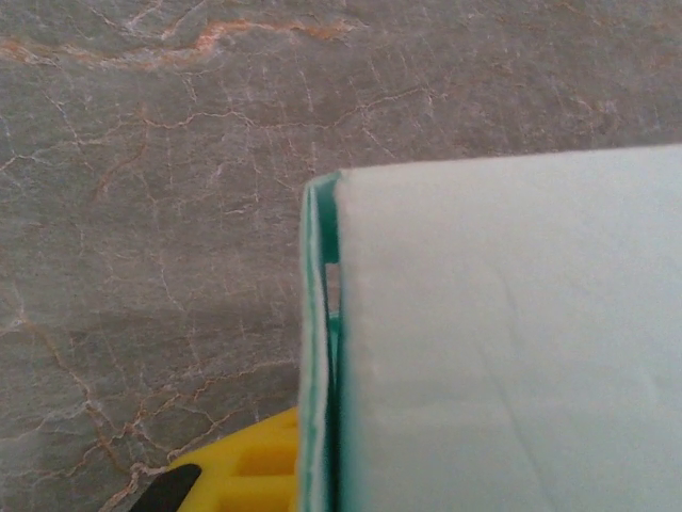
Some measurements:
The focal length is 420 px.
What's the 3D distance the surface at [248, 194] to the surface at [389, 90]? [cm]

10.7cm.

the camera and the surface at [109, 252] more than 40cm apart? (yes/no)

No.

Find the depth of the surface at [502, 97]. [cm]

27.8cm.

Checking: how far is the surface at [131, 310] from my camera right now? [cm]

15.7cm.

Estimate the true distance between the surface at [502, 97] and the surface at [254, 275]. [cm]

21.0cm.

camera distance: the surface at [389, 90] less than the surface at [254, 275]? (yes/no)

No.

how far between the surface at [131, 310] and the surface at [109, 252]
[cm]

2.4cm.

From this vantage point, how far off is the surface at [248, 194]? [cm]

18.6cm.

